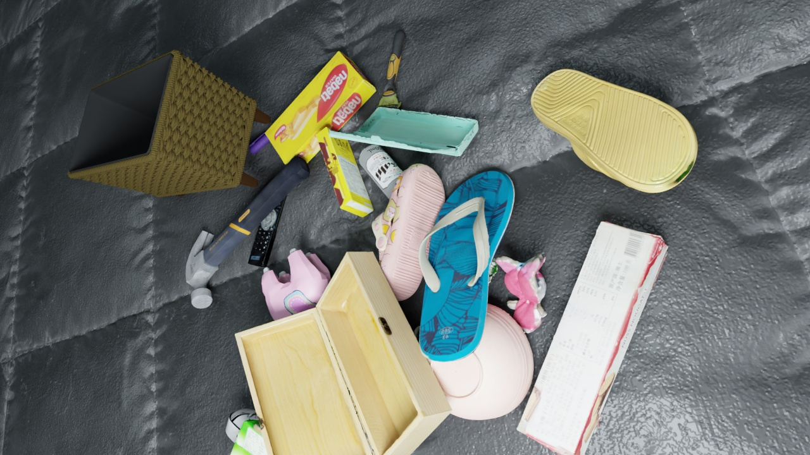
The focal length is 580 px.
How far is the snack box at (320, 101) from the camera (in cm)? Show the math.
Opposite edges: (359, 70), (280, 158)
True size across the line of sight: about 20.5 cm
Size in the image = sqrt((359 - 280)^2 + (158 - 70)^2) = 118 px
Depth = focal length * true size / size in the image = 580 * 20.5 / 118 = 100.8 cm
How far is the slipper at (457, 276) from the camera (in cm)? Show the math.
Opposite edges: (482, 171), (435, 361)
True size across the line of sight: about 25.0 cm
Size in the image = sqrt((482 - 435)^2 + (361 - 171)^2) = 196 px
Depth = focal length * true size / size in the image = 580 * 25.0 / 196 = 74.0 cm
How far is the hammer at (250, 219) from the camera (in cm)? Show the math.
Opposite edges: (301, 157), (191, 302)
True size across the line of sight: about 31.6 cm
Size in the image = sqrt((301 - 191)^2 + (302 - 157)^2) = 182 px
Depth = focal length * true size / size in the image = 580 * 31.6 / 182 = 100.7 cm
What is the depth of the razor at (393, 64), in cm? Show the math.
Opposite edges: (403, 31), (385, 107)
True size across the line of sight: about 13.0 cm
Size in the image = sqrt((403 - 385)^2 + (107 - 31)^2) = 78 px
Depth = focal length * true size / size in the image = 580 * 13.0 / 78 = 96.7 cm
